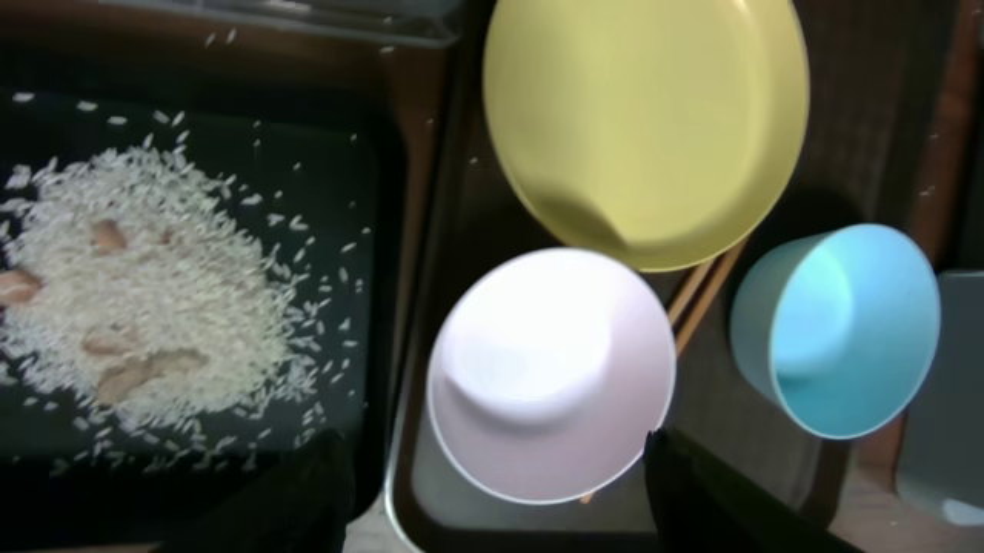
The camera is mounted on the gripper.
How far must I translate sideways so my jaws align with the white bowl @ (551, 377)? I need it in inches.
right by 1.2 in
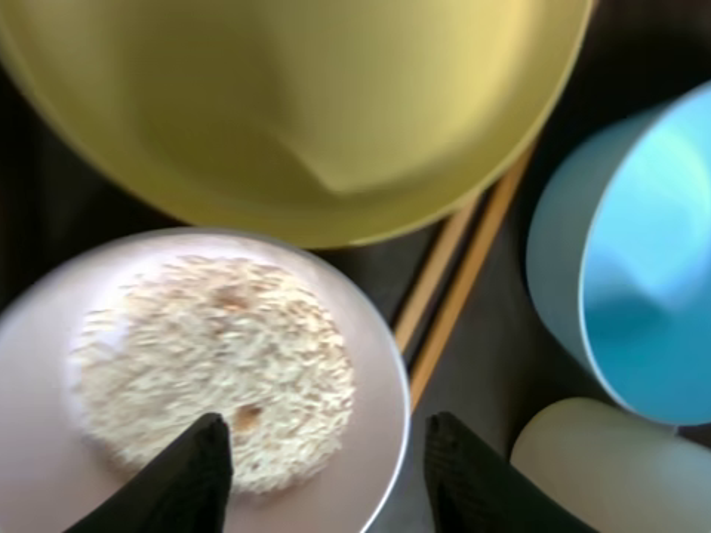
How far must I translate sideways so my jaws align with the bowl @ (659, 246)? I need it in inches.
right by 5.8 in
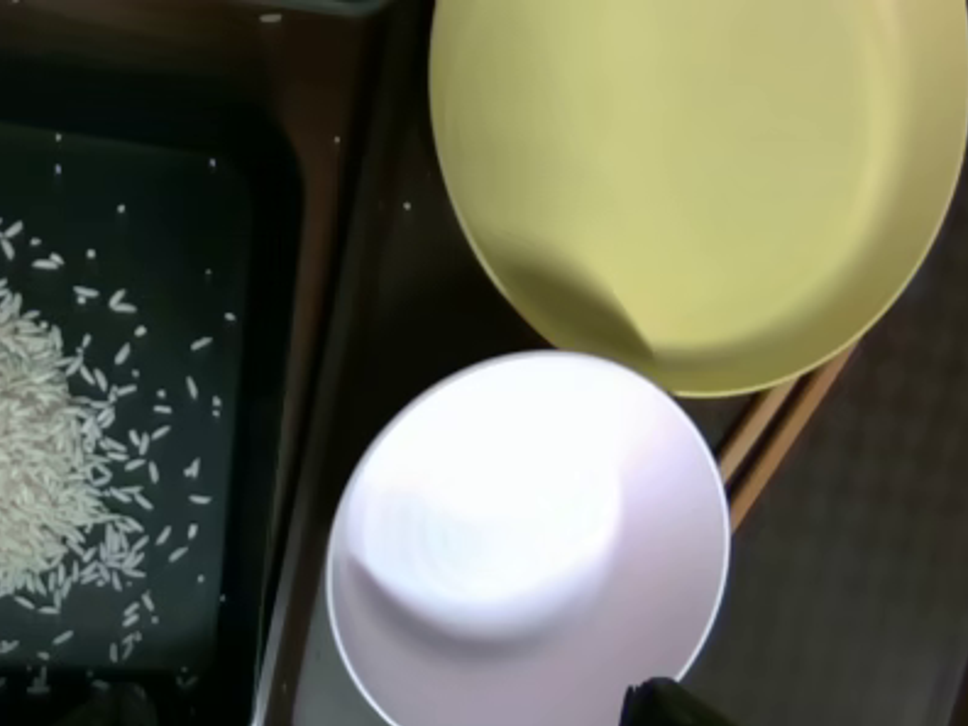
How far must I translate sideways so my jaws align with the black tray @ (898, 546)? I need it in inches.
right by 7.9 in
